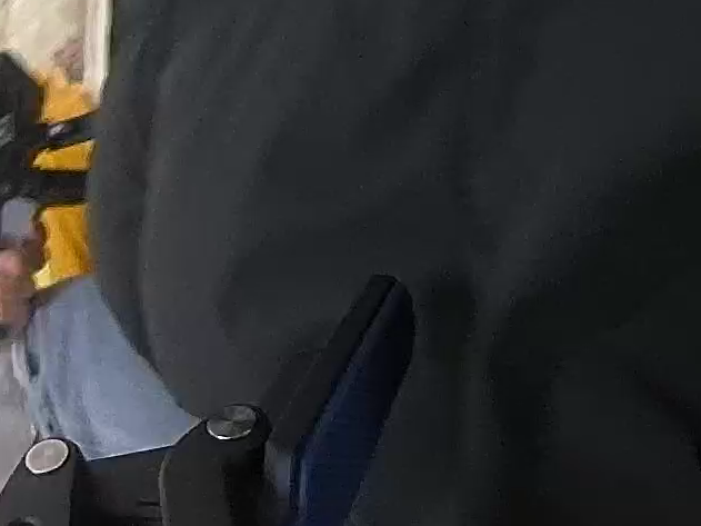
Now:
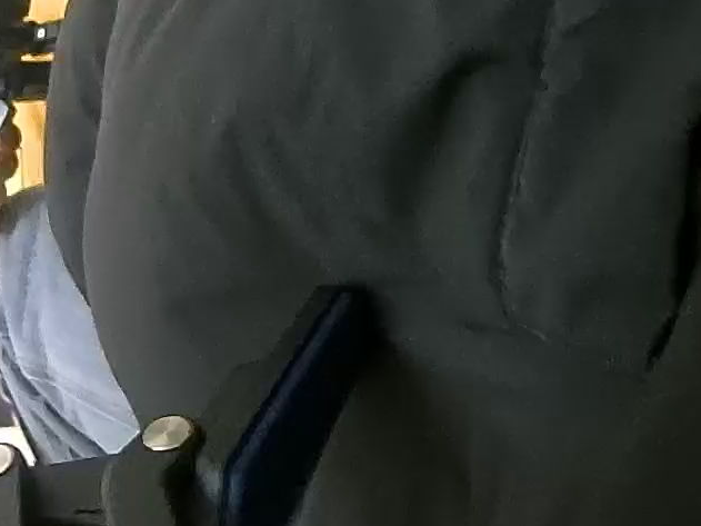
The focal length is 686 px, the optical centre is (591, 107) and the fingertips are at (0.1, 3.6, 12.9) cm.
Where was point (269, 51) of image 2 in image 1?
[296, 97]
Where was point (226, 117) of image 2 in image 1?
[264, 151]
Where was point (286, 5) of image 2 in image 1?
[306, 62]
